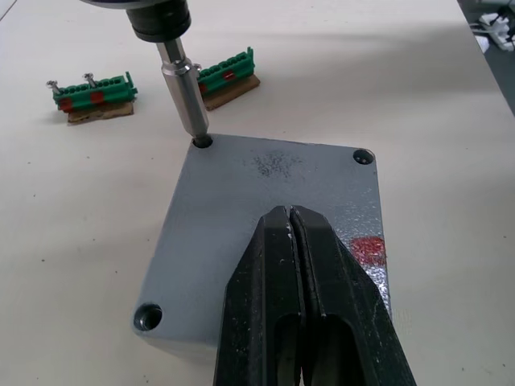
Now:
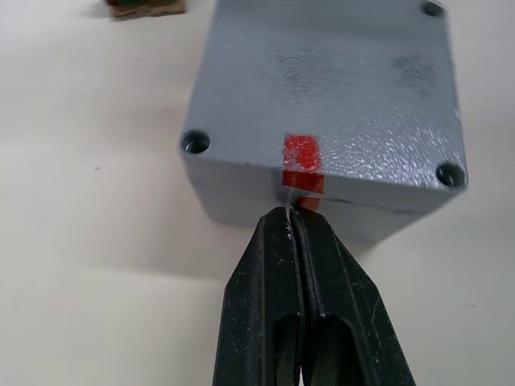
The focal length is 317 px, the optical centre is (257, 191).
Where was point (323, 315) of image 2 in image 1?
on the gripper
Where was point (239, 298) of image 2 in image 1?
on the gripper
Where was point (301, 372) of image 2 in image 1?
on the gripper
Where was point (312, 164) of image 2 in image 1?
moved
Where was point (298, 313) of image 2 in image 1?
on the gripper
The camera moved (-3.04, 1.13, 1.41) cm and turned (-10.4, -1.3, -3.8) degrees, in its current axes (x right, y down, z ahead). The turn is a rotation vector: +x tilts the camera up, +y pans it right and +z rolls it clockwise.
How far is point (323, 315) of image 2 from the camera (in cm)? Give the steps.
In image 1: it moves with the camera, so can't triangulate
Depth by eye ≈ 5.7 cm
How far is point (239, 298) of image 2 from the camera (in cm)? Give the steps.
In image 1: it moves with the camera, so can't triangulate
Depth by eye ≈ 6.2 cm
